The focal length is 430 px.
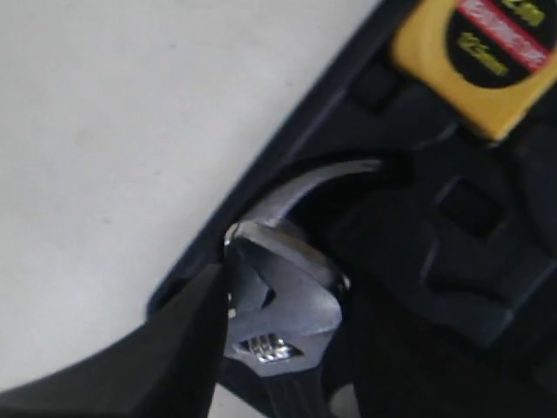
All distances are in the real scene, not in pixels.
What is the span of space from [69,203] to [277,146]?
104 millimetres

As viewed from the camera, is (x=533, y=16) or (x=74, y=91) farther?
(x=74, y=91)

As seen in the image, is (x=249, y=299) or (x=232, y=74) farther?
(x=232, y=74)

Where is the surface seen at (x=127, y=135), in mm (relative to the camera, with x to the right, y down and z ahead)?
(-69, -25, 197)

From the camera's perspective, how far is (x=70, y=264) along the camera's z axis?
20.6cm

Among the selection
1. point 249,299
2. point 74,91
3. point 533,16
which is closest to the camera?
point 249,299

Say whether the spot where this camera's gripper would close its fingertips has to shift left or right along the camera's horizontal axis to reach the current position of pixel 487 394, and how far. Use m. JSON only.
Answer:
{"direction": "right", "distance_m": 0.028}

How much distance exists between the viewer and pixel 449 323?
18.2 centimetres

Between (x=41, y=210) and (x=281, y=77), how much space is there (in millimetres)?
128

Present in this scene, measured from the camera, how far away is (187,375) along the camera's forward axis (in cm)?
7.6

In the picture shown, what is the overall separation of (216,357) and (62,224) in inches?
5.28

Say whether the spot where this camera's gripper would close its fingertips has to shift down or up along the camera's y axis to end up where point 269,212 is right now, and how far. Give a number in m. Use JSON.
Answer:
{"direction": "up", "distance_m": 0.025}

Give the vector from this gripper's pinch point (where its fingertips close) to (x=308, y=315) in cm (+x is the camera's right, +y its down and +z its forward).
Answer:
(0.7, 0.3, 0.7)

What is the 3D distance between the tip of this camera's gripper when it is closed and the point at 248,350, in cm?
3.8

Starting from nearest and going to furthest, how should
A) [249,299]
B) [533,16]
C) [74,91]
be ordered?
[249,299], [533,16], [74,91]

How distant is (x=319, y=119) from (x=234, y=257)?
0.074 meters

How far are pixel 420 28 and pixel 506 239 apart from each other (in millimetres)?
95

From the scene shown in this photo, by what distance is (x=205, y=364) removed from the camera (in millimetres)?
93

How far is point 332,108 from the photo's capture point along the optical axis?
0.172 metres

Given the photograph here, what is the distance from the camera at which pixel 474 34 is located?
0.164m

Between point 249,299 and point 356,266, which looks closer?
point 249,299

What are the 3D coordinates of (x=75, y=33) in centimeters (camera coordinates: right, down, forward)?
(-8.9, -6.9, 19.1)

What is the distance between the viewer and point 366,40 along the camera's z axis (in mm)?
167

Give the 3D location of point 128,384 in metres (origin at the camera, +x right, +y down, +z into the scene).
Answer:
(-0.021, 0.027, 0.060)

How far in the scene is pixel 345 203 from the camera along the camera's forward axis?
0.605ft

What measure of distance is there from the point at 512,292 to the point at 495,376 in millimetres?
132

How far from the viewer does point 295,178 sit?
17.7 cm
